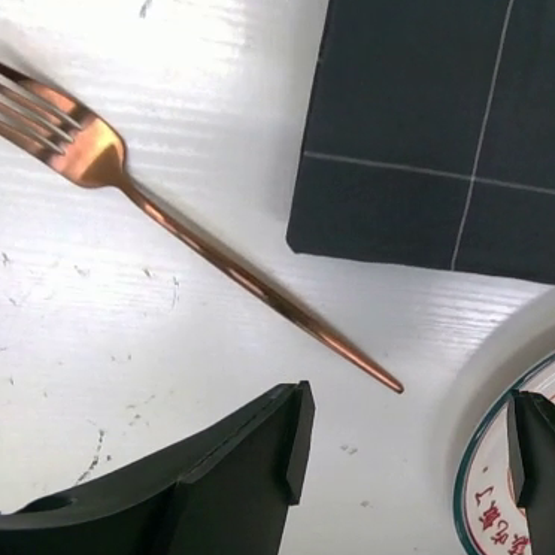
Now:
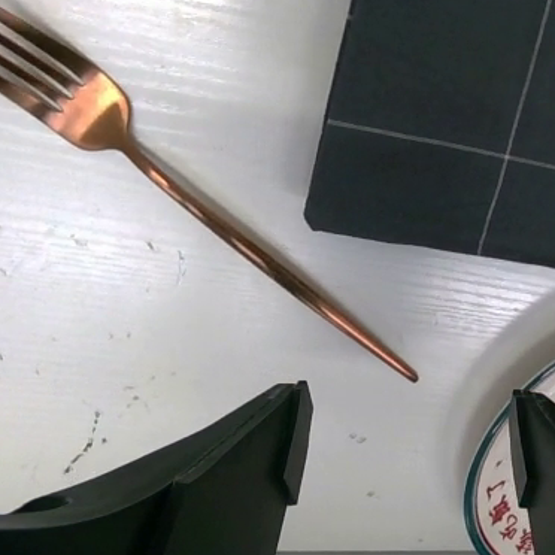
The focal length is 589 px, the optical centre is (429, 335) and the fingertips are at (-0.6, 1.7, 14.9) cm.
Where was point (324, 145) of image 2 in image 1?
[302, 175]
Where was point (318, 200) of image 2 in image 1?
[298, 225]
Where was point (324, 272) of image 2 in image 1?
[310, 292]
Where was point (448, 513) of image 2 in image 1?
[439, 521]
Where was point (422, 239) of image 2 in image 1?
[399, 257]
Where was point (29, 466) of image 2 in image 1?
[39, 484]
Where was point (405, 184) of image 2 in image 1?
[379, 207]
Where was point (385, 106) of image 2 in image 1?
[356, 137]
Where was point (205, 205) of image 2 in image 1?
[197, 234]
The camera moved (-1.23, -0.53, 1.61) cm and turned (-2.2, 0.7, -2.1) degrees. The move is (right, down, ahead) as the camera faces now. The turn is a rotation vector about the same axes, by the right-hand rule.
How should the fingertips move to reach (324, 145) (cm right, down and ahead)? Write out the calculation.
Same point in image 1: (302, 175)
Lens distortion: small
With the camera's turn undone = (302, 175) rotated by (2.2, -0.7, 2.1) degrees = (299, 145)
Shift in x = 299 - 324 = -25 px
Pixels from centre = 299 - 429 = -130 px
Depth = (focal length × move right - pixels from centre × move ahead) / shift = (589 × (-1.23) - (-130) × 1.61) / (-25) = (-724.47 - (-209.3)) / (-25) = -515.17 / (-25) = 20.6 cm
Right of the camera = (x - centre x) × depth / focal length = (324 - 429) × 20.6 / 589 = -3.7 cm
Down from the camera = (y - centre y) × depth / focal length = (145 - 335) × 20.6 / 589 = -6.6 cm
From the fingertips = (right, down, depth) - fingertips = (-3.7, -6.6, 20.6) - (-0.6, 1.7, 14.9) = (-3.1, -8.3, 5.7) cm
Between the fingers? no
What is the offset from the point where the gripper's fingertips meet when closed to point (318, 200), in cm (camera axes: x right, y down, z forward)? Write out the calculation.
Same point in image 1: (298, 225)
Lens distortion: small
With the camera's turn undone = (298, 225) rotated by (2.2, -0.7, 2.1) degrees = (294, 196)
Shift in x = 294 - 318 = -24 px
Pixels from centre = 294 - 429 = -135 px
Depth = (focal length × move right - pixels from centre × move ahead) / shift = (589 × (-1.23) - (-135) × 1.61) / (-24) = (-724.47 - (-217.35)) / (-24) = -507.12 / (-24) = 21.1 cm
Right of the camera = (x - centre x) × depth / focal length = (318 - 429) × 21.1 / 589 = -4.0 cm
Down from the camera = (y - centre y) × depth / focal length = (200 - 335) × 21.1 / 589 = -4.8 cm
From the fingertips = (right, down, depth) - fingertips = (-4.0, -4.8, 21.1) - (-0.6, 1.7, 14.9) = (-3.4, -6.5, 6.2) cm
Between the fingers? no
